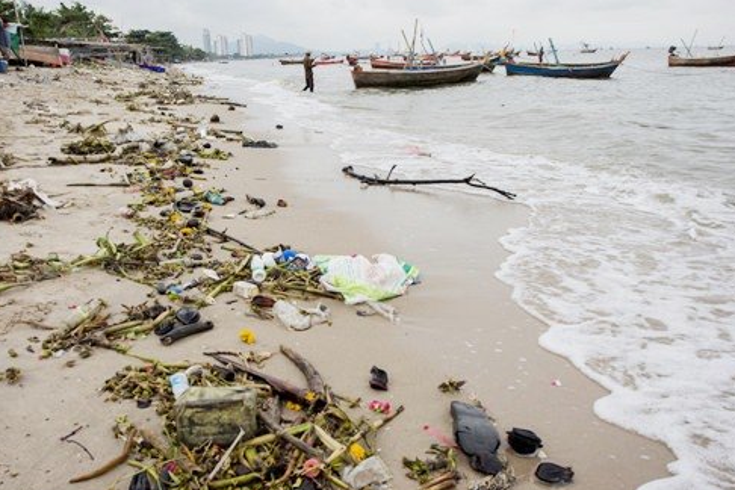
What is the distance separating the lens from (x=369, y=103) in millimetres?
28716

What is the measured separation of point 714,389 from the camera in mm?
3920

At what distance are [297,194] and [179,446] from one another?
6321mm

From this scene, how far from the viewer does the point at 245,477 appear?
2.61m

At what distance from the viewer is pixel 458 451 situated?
308 centimetres

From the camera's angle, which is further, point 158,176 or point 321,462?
point 158,176

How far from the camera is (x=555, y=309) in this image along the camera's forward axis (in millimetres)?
5166

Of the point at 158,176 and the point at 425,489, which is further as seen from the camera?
the point at 158,176

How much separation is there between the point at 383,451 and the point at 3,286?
3.74 meters

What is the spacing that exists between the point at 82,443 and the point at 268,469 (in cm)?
116

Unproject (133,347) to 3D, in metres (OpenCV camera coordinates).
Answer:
(-1.86, 0.81, 3.86)

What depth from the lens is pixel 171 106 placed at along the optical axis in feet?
67.4

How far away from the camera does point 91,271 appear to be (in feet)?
16.5

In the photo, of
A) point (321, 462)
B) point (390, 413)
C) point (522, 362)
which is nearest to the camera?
point (321, 462)

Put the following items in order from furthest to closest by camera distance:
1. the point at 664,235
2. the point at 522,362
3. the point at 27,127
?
the point at 27,127 > the point at 664,235 > the point at 522,362

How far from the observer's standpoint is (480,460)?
295 centimetres

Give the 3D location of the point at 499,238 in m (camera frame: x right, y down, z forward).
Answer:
(1.89, -0.09, 7.26)

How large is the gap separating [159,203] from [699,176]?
11.3m

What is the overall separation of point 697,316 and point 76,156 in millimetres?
10234

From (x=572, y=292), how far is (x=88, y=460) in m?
4.84

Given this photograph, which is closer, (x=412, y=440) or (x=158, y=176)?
(x=412, y=440)

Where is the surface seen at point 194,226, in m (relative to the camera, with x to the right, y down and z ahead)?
(-2.28, -0.24, 6.49)

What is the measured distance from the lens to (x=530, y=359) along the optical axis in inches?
168
